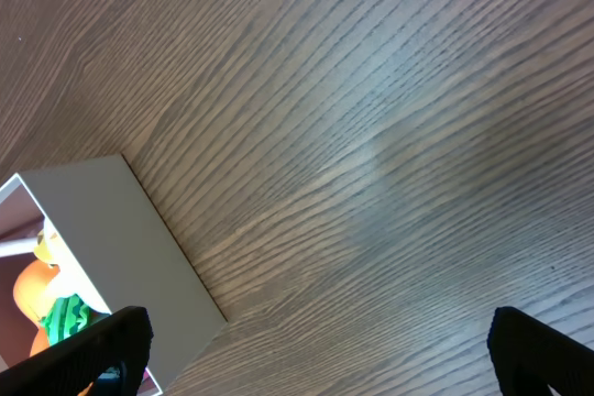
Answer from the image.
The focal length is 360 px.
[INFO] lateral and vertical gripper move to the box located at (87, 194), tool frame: 180mm to the left / 43mm down
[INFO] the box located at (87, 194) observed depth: 279mm
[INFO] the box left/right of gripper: left
